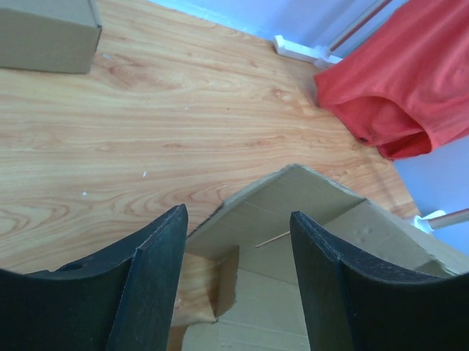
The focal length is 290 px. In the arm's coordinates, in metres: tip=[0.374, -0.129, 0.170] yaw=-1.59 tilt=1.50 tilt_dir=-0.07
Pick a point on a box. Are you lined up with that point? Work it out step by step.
Box: at (259, 310)
Where the gripper would land, going straight down: (140, 279)
Gap right in the picture ≈ 0.136 m
Gap up in the picture ≈ -0.009 m
Picture right, in the arm's axes = (cos(yaw), sin(yaw)) = (cos(-1.59), sin(-1.59)) = (-0.019, -1.000)
Picture up, in the arm's axes = (-sin(yaw), cos(yaw)) = (1.000, -0.019)
Move = gap right × picture right + gap up × picture up = 0.136 × (-0.019, -1.000) + (-0.009) × (1.000, -0.019) = (-0.012, -0.136) m
Goal = tip + move = (0.374, -0.129) + (-0.012, -0.136) = (0.362, -0.265) m
Distance to move = √((-0.012)² + (-0.136)²) = 0.137 m
Lined up (within 0.02 m)? 0.137 ≥ 0.02, so no
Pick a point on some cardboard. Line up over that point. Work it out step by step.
Cardboard: at (51, 36)
Where the gripper would land, going straight down: (140, 279)
Gap right in the picture ≈ -0.144 m
Gap up in the picture ≈ 0.185 m
Picture right, in the arm's axes = (cos(yaw), sin(yaw)) = (cos(-1.59), sin(-1.59)) = (-0.019, -1.000)
Picture up, in the arm's axes = (-sin(yaw), cos(yaw)) = (1.000, -0.019)
Move = gap right × picture right + gap up × picture up = -0.144 × (-0.019, -1.000) + 0.185 × (1.000, -0.019) = (0.188, 0.140) m
Goal = tip + move = (0.374, -0.129) + (0.188, 0.140) = (0.562, 0.011) m
Distance to move = √(0.188² + 0.140²) = 0.234 m
Already lined up (within 0.02 m)? 0.234 ≥ 0.02, so no
